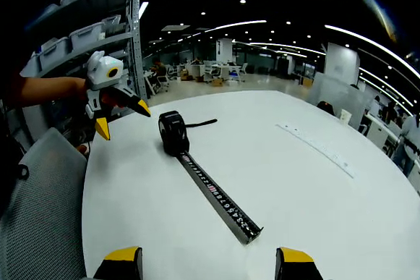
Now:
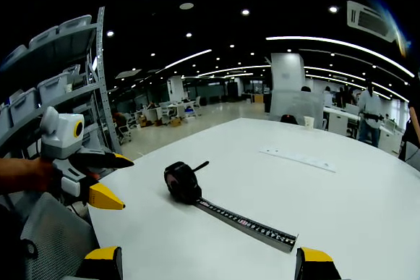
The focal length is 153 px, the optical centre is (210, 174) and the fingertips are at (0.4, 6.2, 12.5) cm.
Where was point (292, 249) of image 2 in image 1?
[251, 241]
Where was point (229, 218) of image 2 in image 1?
[201, 179]
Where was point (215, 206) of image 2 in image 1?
[195, 163]
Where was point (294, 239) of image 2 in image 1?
[257, 230]
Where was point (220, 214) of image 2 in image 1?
[195, 173]
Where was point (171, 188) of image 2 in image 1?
[163, 136]
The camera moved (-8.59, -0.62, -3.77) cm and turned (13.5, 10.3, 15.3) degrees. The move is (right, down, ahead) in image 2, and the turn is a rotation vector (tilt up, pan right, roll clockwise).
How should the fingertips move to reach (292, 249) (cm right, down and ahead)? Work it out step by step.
Same point in image 1: (251, 241)
Lens distortion: too large to triangulate
Depth ≈ 20.0 cm
Right of the camera ≈ 13.3 cm
Down from the camera ≈ 12.1 cm
From the fingertips = (right, down, depth) − fingertips = (13.3, 12.1, 20.0) − (0.4, 6.2, 12.5) = (12.9, 5.9, 7.5) cm
Between the fingers? no
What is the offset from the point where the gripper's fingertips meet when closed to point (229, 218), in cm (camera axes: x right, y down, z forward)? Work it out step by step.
Same point in image 1: (201, 179)
Lens distortion: small
With the camera's turn undone = (201, 179) rotated by (-13.5, -10.3, -15.3) degrees = (179, 223)
Shift in x = 179 − 229 = -50 px
Pixels from centre = 179 − 210 = -31 px
Depth = (focal length × move right − pixels from centre × move ahead) ÷ shift = (153 × (-8.59) − (-31) × (-3.77)) ÷ (-50) = (-1314.27 − 116.87) ÷ (-50) = -1431.14 ÷ (-50) = 28.6 cm
Right of the camera ≈ 3.7 cm
Down from the camera ≈ 8.5 cm
From the fingertips = (right, down, depth) − fingertips = (3.7, 8.5, 28.6) − (0.4, 6.2, 12.5) = (3.3, 2.3, 16.1) cm
Between the fingers? no
